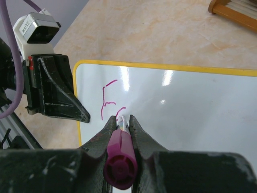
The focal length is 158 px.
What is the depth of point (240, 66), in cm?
31.9
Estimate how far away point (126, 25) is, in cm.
50.7
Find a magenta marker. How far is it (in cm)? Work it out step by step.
Location: (121, 157)
Edge pixels: (106, 150), (134, 154)
Apparent size = √((134 − 106)² + (154 − 150)²) = 28 px
Actual size ≈ 1.2 cm
Distance = focal length × actual size / apparent size = 158 × 1.2 / 28 = 6.8 cm
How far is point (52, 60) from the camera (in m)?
0.25
